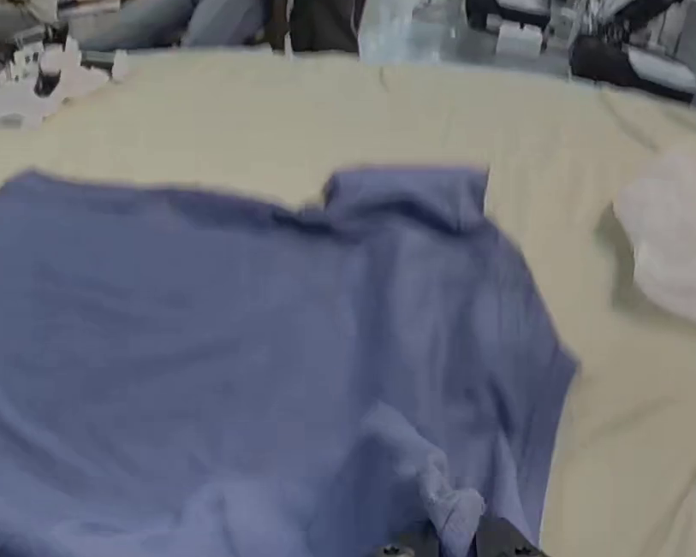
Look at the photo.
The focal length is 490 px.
the spot at (90, 505) depth from viewpoint = 25.3 cm.
distant one of the spot at (110, 159), the spot at (467, 176) = The spot at (110, 159).
the spot at (104, 391) depth value = 32.1 cm.
estimated depth of the spot at (384, 66) = 92.1 cm.
the spot at (195, 229) vs the spot at (514, 1) nearer = The spot at (195, 229).
range the spot at (384, 66) to the spot at (90, 505) = 89.4 cm.
